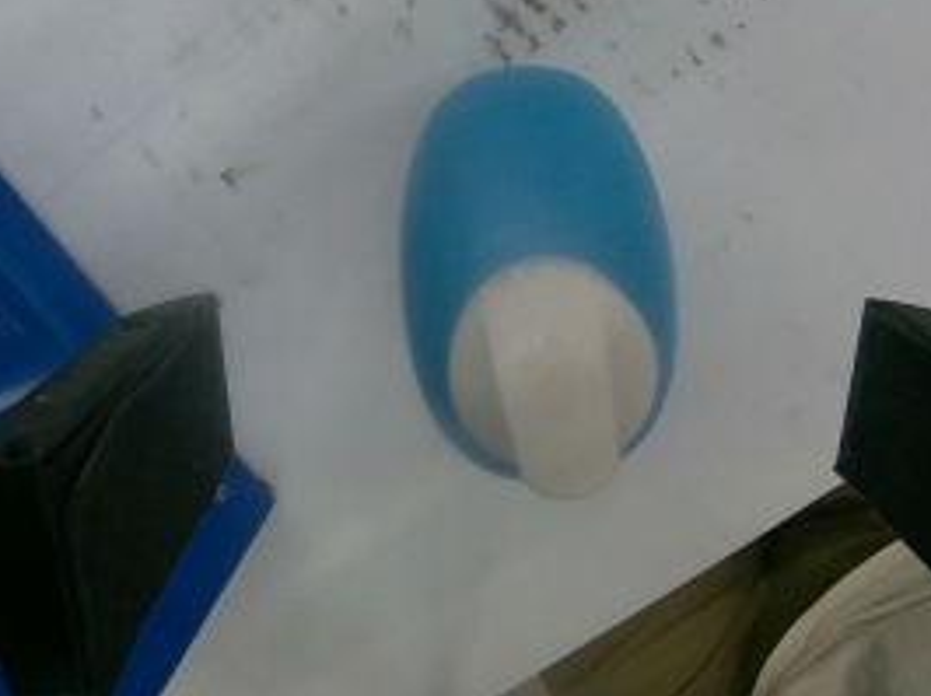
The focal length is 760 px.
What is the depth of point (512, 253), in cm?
12.7
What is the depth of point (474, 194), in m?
0.14
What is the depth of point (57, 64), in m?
0.30
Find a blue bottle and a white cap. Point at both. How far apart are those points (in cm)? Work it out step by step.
Blue bottle: pixel (537, 274), depth ≈ 12.0 cm
White cap: pixel (554, 358), depth ≈ 11.2 cm
Offset across the image ≈ 1.2 cm
Depth offset = 12.0 - 11.2 = 0.8 cm
Total distance = sqrt(offset across the image^2 + depth offset^2) = sqrt(1.2^2 + 0.8^2) = 1.4 cm
